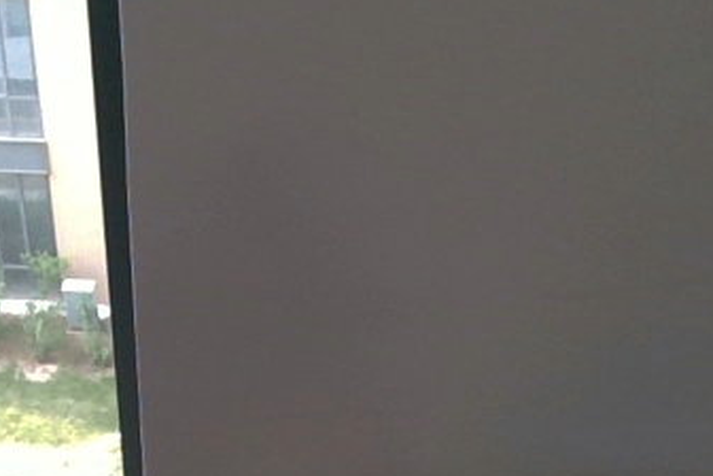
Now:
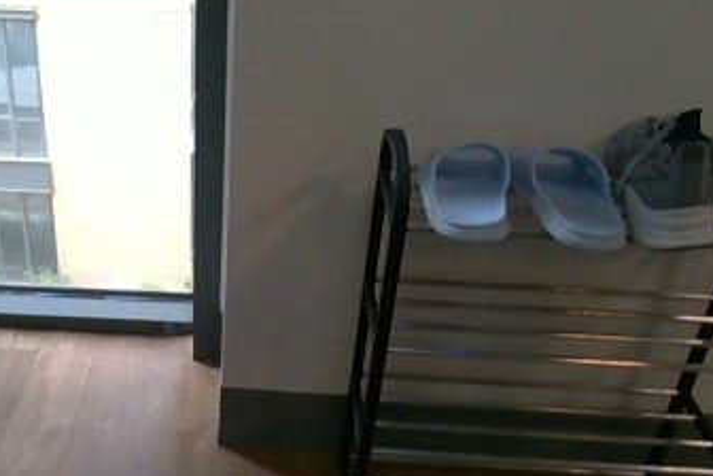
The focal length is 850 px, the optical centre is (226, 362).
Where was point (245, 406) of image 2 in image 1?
hidden
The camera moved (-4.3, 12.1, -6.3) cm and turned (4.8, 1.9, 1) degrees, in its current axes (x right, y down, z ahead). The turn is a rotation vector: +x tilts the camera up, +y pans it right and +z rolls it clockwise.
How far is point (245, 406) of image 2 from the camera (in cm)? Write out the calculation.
Same point in image 1: hidden, so can't triangulate
Estimated depth ≈ 125.8 cm
